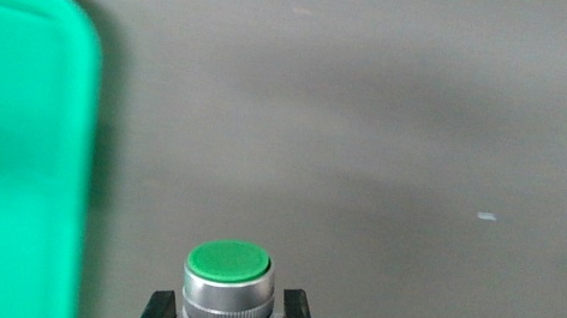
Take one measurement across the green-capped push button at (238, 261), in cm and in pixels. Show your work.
Real size ≈ 2.5 cm
Edge pixels: (187, 261), (269, 261)
Size in pixels = 269 - 187 = 82 px
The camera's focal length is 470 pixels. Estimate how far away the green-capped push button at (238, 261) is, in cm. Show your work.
Distance from the camera = focal length * real size / size in pixels = 470 * 2.5 / 82 = 14.3 cm
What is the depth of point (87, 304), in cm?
36.9
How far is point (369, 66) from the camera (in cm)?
28.0
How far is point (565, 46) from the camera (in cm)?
26.6
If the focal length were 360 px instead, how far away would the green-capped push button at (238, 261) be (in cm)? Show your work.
Distance from the camera = focal length * real size / size in pixels = 360 * 2.5 / 82 = 11.0 cm
